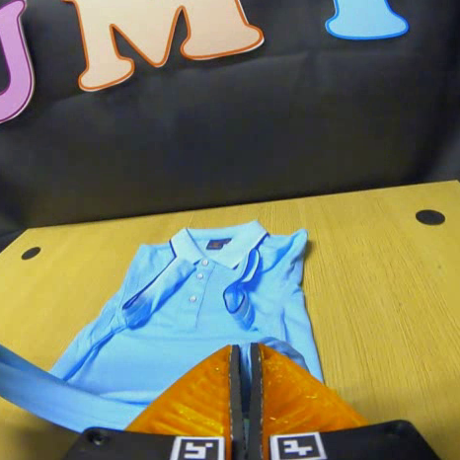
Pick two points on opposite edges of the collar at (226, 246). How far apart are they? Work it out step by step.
Physical size ≈ 14.8 cm
Endpoints: (174, 252), (259, 243)
Size in the image = √((259 − 174)² + (252 − 243)²) = 85 px
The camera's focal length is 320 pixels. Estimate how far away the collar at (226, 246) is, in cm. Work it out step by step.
Distance from the camera = focal length × physical size ÷ size in the image = 320 × 14.8 ÷ 85 = 55.7 cm
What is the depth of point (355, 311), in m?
0.356
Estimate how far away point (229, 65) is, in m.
0.518
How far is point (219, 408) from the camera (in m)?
0.087
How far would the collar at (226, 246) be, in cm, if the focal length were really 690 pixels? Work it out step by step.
Distance from the camera = focal length × physical size ÷ size in the image = 690 × 14.8 ÷ 85 = 120.1 cm
